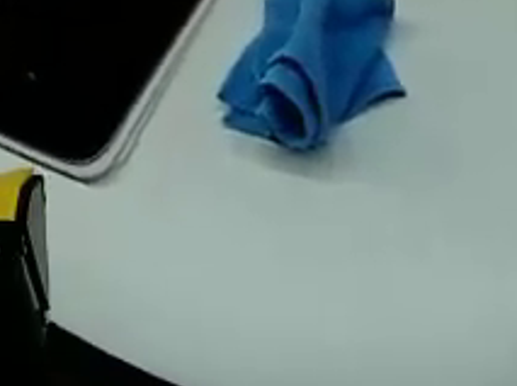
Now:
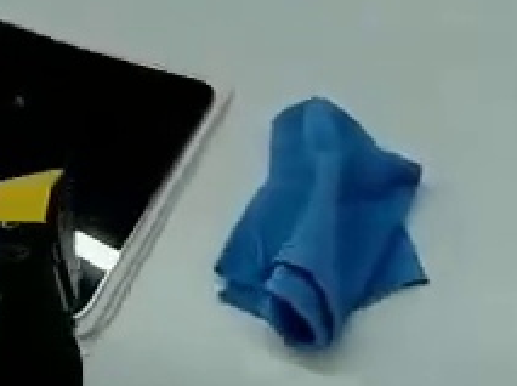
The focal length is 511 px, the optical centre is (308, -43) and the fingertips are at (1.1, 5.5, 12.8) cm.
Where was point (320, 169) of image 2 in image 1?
out of view
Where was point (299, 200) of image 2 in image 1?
[289, 27]
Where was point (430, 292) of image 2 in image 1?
[411, 109]
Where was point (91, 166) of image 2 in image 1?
[103, 46]
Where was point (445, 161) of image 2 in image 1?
[418, 4]
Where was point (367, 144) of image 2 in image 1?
out of view
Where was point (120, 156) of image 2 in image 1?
[130, 33]
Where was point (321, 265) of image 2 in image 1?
[307, 61]
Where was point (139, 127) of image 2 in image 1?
[147, 8]
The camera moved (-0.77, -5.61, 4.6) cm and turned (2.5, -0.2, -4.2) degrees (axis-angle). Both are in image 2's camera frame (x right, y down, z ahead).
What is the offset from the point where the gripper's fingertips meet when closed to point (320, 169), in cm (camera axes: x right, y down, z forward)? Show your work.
In image 1: out of view, so can't triangulate
Depth ≈ 19.7 cm
Right of the camera ≈ 0.5 cm
Down from the camera ≈ 8.7 cm
From the fingertips = (right, down, depth) - fingertips = (0.5, 8.7, 19.7) - (1.1, 5.5, 12.8) = (-0.6, 3.2, 6.9) cm
Would closing now pinch that exact spot? no
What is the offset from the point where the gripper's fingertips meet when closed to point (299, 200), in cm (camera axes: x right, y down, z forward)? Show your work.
In image 1: (289, 27)
Lens distortion: too large to triangulate
Depth ≈ 19.1 cm
Right of the camera ≈ -0.3 cm
Down from the camera ≈ 9.8 cm
From the fingertips = (right, down, depth) - fingertips = (-0.3, 9.8, 19.1) - (1.1, 5.5, 12.8) = (-1.4, 4.3, 6.3) cm
Would closing now pinch that exact spot? no
